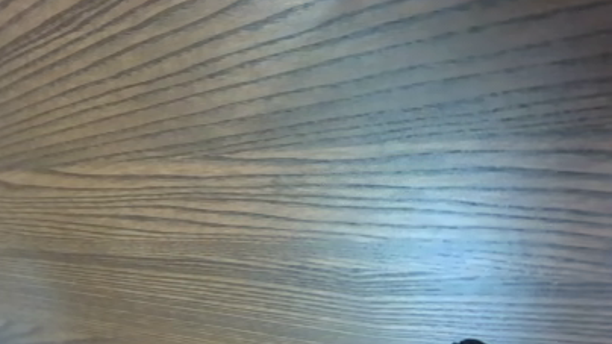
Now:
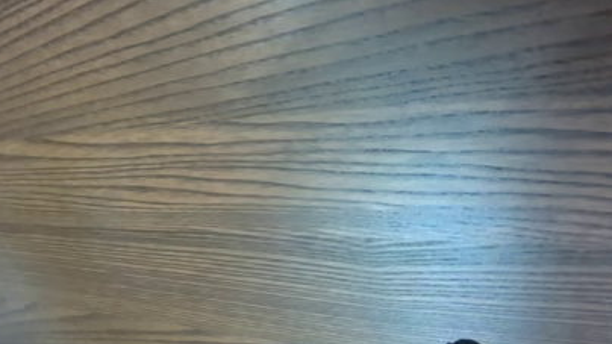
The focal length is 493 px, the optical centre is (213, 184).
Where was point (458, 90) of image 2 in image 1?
[431, 130]
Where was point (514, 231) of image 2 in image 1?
[492, 263]
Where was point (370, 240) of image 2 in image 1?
[356, 270]
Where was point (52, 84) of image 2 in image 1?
[57, 119]
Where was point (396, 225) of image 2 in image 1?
[380, 256]
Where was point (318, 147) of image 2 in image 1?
[305, 182]
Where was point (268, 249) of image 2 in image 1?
[261, 277]
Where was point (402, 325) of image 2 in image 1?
out of view
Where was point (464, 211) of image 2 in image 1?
[443, 244]
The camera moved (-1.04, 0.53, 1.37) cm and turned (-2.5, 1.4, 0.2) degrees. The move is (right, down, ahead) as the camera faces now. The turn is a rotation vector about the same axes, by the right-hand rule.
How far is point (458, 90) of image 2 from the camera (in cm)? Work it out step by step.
In image 1: (431, 130)
Lens distortion: small
Without the rotation = (431, 130) rotated by (2.5, -1.4, -0.2) degrees = (418, 108)
Parallax in x = 418 - 458 = -40 px
Pixels from centre = 418 - 213 = 205 px
Depth = (focal length * move right - pixels from centre * move ahead) / parallax = (493 * (-1.04) - 205 * 1.37) / (-40) = (-512.72 - 280.85) / (-40) = -793.57 / (-40) = 19.8 cm
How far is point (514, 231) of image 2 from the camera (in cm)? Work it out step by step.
In image 1: (492, 263)
Lens distortion: small
Without the rotation = (492, 263) rotated by (2.5, -1.4, -0.2) degrees = (475, 239)
Parallax in x = 475 - 514 = -39 px
Pixels from centre = 475 - 213 = 262 px
Depth = (focal length * move right - pixels from centre * move ahead) / parallax = (493 * (-1.04) - 262 * 1.37) / (-39) = (-512.72 - 358.94) / (-39) = -871.66 / (-39) = 22.4 cm
